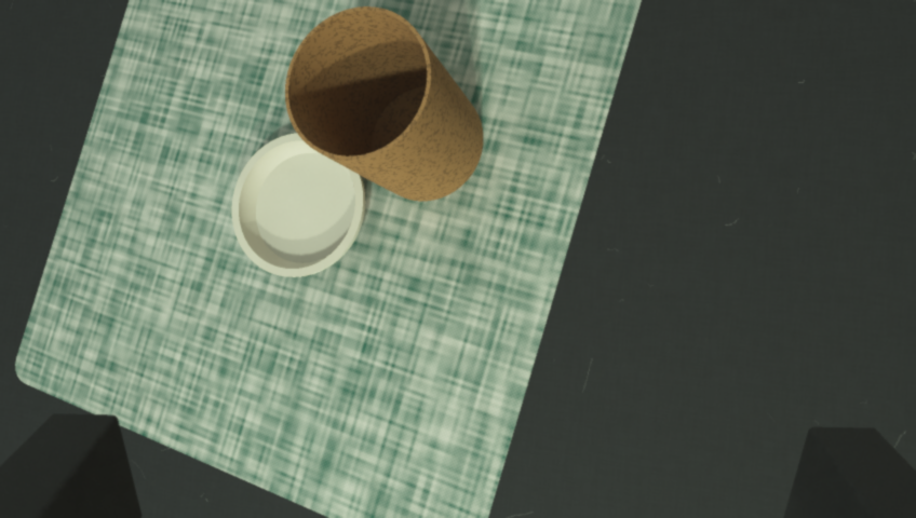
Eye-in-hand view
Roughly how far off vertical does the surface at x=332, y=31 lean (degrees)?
0°

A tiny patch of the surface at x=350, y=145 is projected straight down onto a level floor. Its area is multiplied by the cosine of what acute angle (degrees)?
90°

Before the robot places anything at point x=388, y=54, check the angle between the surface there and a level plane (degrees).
90°

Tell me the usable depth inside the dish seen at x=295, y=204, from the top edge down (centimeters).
1 centimetre

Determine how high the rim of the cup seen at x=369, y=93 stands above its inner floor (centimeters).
8 centimetres

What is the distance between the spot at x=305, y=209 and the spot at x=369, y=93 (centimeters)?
7 centimetres

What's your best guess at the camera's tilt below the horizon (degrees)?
73°

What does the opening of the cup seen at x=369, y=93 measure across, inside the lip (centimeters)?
6 centimetres

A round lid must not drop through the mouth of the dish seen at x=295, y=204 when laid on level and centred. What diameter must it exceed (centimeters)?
7 centimetres

